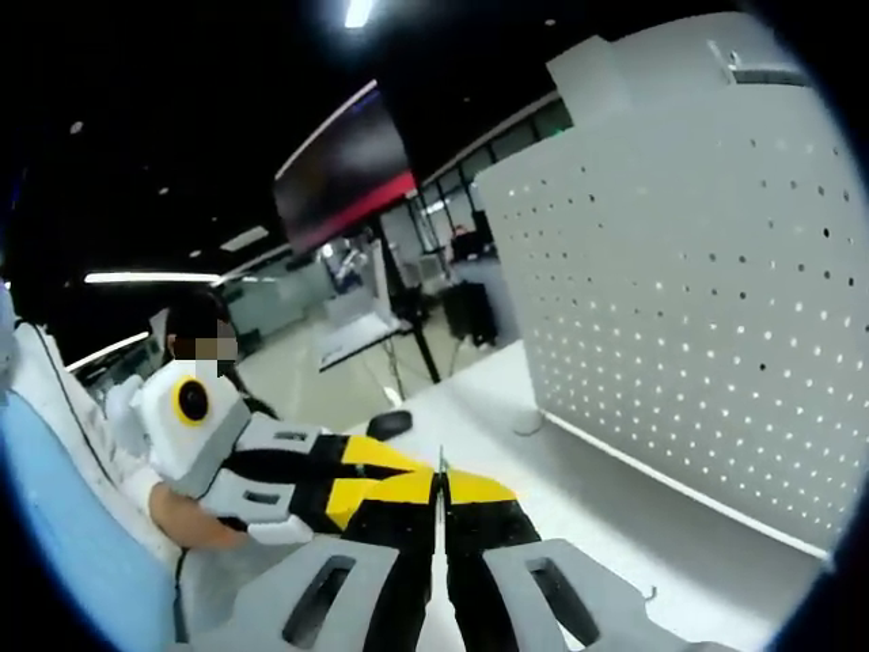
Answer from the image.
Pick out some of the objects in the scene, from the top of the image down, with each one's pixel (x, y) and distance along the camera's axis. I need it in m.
1. large display screen: [356, 163], 0.613 m
2. white standing desk: [336, 345], 0.870 m
3. black computer mouse: [389, 425], 0.508 m

